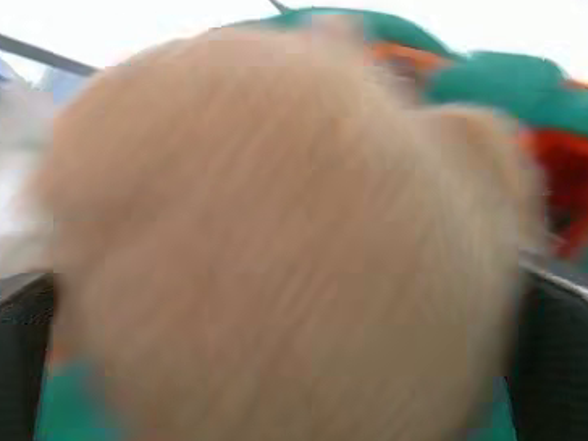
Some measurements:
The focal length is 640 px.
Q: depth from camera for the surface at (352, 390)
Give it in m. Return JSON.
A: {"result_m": 0.076}
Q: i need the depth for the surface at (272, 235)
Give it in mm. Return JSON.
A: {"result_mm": 79}
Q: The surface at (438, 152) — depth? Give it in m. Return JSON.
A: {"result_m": 0.092}
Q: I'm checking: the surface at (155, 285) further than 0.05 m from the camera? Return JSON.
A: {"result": true}
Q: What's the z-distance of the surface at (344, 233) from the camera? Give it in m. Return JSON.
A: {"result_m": 0.079}
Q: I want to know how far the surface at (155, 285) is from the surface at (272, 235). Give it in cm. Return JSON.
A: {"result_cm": 1.7}
